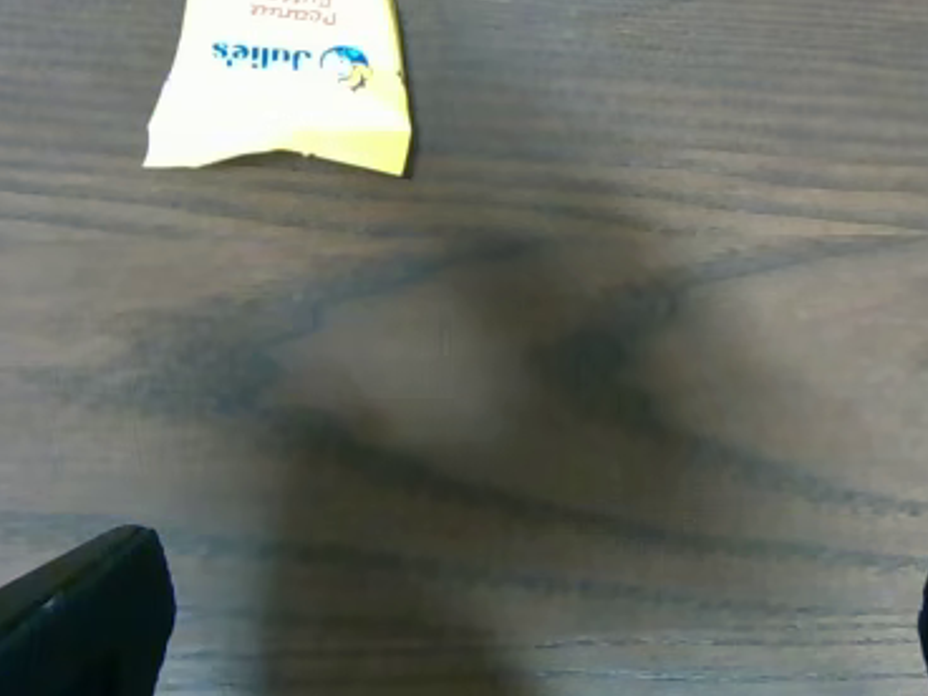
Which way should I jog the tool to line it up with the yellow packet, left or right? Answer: Left.
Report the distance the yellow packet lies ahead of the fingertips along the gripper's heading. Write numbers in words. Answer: One hundred thirty-seven millimetres.
